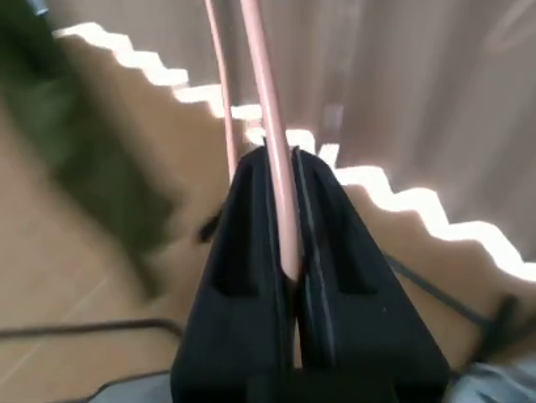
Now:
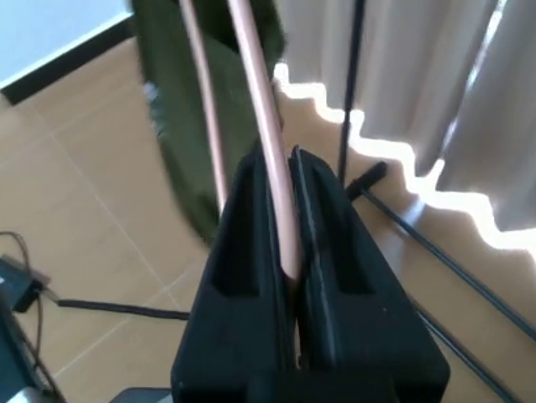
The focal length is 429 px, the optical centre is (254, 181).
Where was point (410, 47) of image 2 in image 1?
[286, 37]
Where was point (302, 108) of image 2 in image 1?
[197, 110]
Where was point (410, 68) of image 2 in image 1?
[289, 57]
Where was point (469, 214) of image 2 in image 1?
[362, 185]
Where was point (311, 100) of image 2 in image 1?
[205, 102]
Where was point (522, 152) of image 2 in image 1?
[394, 122]
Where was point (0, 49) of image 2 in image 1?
out of view
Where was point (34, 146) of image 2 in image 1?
out of view
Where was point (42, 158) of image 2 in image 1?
out of view
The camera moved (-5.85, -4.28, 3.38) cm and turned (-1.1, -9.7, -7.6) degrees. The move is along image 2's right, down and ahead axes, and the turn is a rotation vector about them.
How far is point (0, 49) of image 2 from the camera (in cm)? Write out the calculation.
Match in image 1: out of view, so can't triangulate
Depth by eye ≈ 157.9 cm
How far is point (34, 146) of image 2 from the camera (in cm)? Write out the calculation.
Match in image 1: out of view, so can't triangulate
Depth by eye ≈ 150.9 cm
